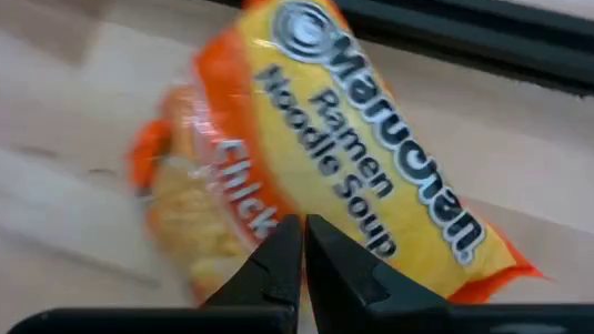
Operator: How much further from the lens than the point at (331, 314) is the point at (71, 44)?
Robot: 3.9 in
Operator: Give me the depth of the point at (189, 95).
Robot: 4.9 in
Operator: Say how far the point at (48, 228) is from the point at (191, 34).
Robot: 4.5 in
Operator: How far into the scene is the point at (54, 111), counting from the camera?
Robot: 6.7 in
Operator: i need the depth for the point at (214, 22)
Robot: 6.8 in
Operator: depth from camera for the point at (48, 228)
Robot: 6.4 in
Operator: Work out how far the point at (191, 34) is from the camera's viewpoint.
Robot: 6.8 in
